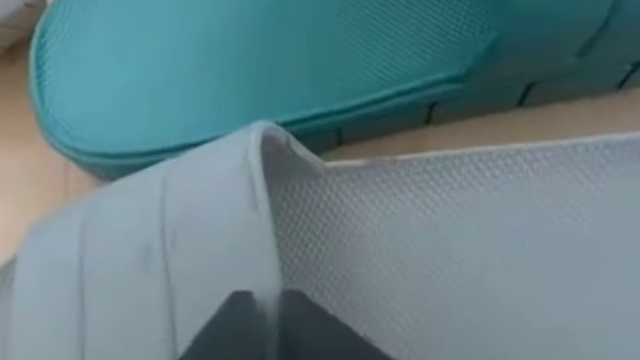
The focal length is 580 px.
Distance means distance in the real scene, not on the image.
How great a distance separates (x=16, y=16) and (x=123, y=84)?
9.42 inches

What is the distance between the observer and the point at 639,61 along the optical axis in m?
0.165

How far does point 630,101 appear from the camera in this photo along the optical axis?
17.9cm

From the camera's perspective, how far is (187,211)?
0.392 feet

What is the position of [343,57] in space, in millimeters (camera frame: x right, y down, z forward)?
(5, -34, 168)

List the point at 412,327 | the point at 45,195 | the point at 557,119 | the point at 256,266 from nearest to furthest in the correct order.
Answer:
the point at 256,266, the point at 412,327, the point at 557,119, the point at 45,195

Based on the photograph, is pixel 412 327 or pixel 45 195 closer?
pixel 412 327

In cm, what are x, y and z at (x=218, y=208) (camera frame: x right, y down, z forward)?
(-2.1, 0.6, 11.7)

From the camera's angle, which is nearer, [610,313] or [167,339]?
[167,339]

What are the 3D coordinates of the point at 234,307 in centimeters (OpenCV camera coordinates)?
(-1.4, 2.1, 9.3)

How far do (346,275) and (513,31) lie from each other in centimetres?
6.9

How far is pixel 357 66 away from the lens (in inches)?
6.52

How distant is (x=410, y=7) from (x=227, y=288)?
10.0 centimetres

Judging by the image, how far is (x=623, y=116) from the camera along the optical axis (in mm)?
178

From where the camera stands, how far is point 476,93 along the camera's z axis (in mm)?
166

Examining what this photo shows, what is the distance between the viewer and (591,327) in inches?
5.80

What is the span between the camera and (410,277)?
0.147 meters

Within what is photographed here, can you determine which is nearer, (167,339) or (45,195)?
(167,339)

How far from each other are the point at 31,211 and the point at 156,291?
0.291 metres

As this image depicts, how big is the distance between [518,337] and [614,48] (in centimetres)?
7.5

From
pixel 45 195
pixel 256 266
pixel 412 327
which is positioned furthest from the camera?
pixel 45 195

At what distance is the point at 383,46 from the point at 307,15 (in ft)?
0.086

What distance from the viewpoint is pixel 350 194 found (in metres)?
0.150
